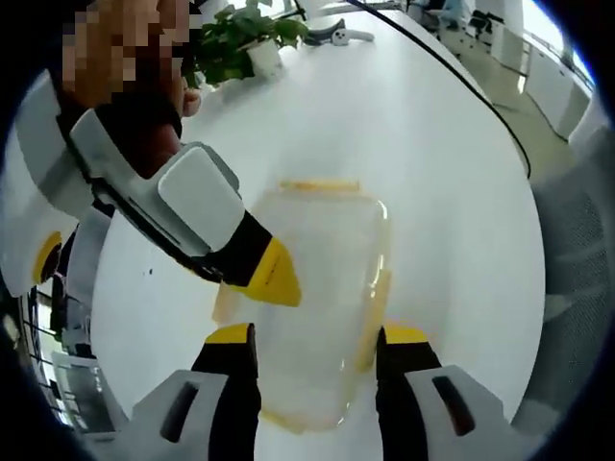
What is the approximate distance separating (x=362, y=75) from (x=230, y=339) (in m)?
0.463

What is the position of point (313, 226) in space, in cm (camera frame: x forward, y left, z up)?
(22.1, -0.1, 0.5)

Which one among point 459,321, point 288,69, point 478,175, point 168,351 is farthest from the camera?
point 288,69

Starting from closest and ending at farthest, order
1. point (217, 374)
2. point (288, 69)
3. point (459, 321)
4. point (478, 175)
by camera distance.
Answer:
point (217, 374) → point (459, 321) → point (478, 175) → point (288, 69)

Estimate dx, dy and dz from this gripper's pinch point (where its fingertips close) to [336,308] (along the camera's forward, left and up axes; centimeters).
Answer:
(5.6, -2.5, -2.2)

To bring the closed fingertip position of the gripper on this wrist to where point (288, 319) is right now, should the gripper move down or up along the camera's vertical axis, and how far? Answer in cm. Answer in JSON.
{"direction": "down", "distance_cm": 3.8}

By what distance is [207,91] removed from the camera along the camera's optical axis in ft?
2.063

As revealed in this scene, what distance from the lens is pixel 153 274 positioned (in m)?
0.290

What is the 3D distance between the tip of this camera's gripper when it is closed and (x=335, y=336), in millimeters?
70

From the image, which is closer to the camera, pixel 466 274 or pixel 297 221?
pixel 466 274

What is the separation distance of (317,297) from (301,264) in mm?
38

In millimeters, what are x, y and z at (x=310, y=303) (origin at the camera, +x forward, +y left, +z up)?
(190, 2, -71)

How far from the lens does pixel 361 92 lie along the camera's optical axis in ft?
0.961

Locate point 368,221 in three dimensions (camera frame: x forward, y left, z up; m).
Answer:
(0.204, -0.057, 0.010)

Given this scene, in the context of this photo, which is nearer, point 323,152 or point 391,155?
point 391,155

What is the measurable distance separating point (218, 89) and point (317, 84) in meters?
0.484

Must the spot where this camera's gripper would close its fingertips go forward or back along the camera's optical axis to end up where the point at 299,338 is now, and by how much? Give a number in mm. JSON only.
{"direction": "forward", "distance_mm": 55}

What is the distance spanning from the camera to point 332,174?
0.241 m

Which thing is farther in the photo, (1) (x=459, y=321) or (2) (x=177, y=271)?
(2) (x=177, y=271)

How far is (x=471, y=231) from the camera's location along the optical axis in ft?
0.531

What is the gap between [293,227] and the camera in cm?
22.9

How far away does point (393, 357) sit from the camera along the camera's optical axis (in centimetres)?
6.8

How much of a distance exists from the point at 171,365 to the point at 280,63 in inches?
27.23

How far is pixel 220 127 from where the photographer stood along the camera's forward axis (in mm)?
399

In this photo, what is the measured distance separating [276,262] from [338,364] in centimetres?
14.1

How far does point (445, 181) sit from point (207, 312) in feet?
1.079

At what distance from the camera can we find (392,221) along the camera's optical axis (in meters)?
0.195
